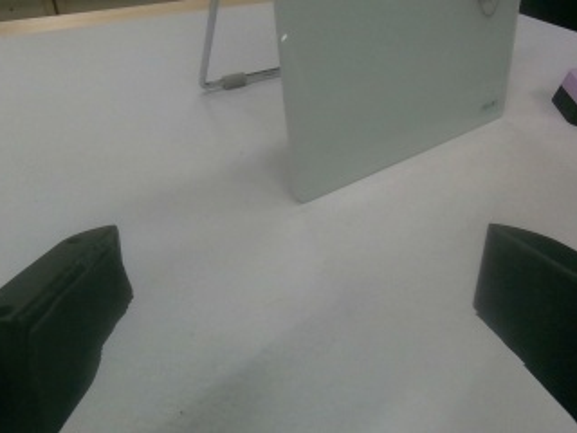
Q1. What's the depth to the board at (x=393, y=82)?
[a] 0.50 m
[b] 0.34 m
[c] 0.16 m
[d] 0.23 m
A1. d

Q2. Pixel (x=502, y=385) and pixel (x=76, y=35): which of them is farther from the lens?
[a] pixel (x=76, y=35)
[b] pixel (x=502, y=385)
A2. a

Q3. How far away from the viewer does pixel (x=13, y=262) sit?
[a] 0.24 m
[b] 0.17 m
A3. b

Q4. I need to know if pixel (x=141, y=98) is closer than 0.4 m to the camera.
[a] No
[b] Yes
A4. b

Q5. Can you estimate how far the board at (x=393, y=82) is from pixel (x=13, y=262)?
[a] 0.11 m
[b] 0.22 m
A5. b

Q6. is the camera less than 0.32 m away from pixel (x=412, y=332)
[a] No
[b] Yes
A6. b

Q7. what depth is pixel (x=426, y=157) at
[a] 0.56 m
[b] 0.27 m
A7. b

